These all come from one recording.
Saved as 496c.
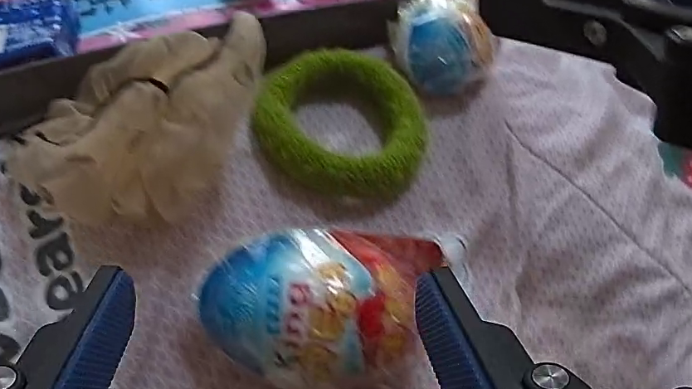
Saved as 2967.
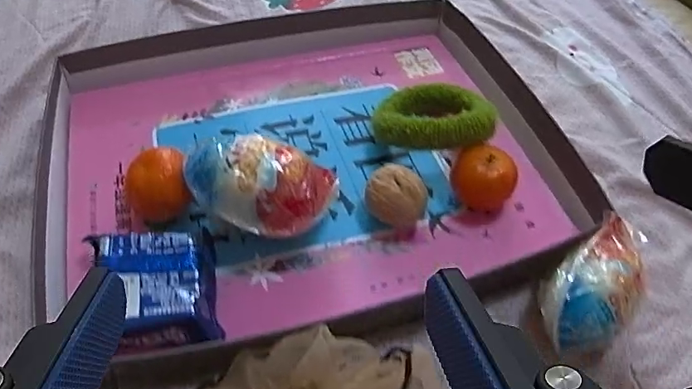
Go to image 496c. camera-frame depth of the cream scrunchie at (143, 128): 0.164 m
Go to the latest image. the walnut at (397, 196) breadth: 0.034 m
